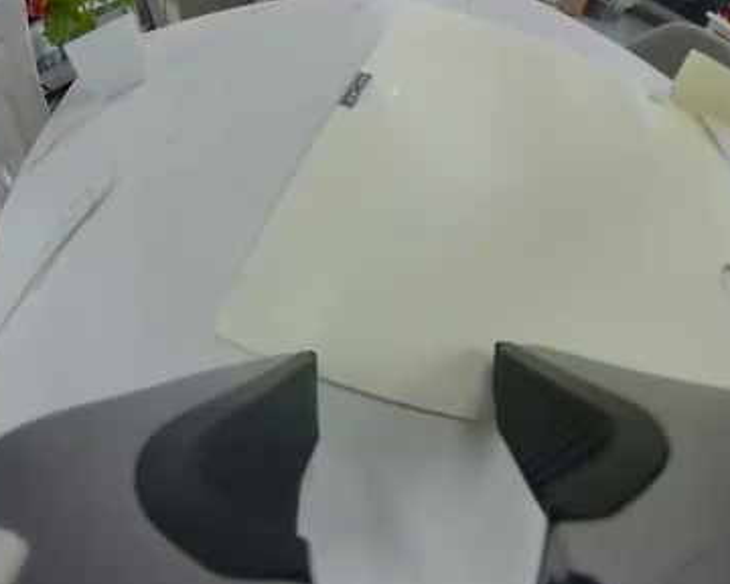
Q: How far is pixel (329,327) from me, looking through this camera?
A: Roughly 5.4 inches
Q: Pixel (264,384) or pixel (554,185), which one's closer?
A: Pixel (264,384)
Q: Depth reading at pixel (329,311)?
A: Roughly 5.5 inches
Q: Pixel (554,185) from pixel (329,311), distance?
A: Roughly 6.0 inches
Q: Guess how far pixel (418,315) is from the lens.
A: Roughly 5.4 inches
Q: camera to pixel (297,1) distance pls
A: Roughly 11.5 inches
